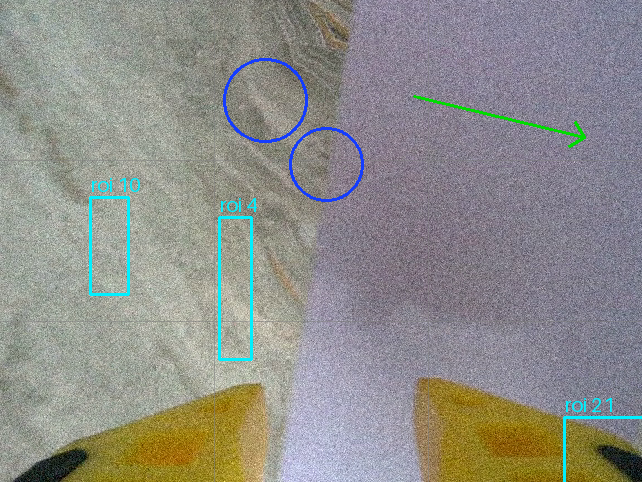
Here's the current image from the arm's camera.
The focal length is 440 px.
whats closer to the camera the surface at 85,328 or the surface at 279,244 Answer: The surface at 279,244.
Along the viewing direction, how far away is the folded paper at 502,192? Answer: 12.6 cm.
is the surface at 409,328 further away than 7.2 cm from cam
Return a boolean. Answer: True
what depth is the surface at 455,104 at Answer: 12.7 cm.
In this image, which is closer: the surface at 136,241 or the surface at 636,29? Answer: The surface at 636,29.
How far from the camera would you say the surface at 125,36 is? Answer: 15.8 cm.
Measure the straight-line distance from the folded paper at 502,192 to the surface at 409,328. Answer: 5.1 cm.
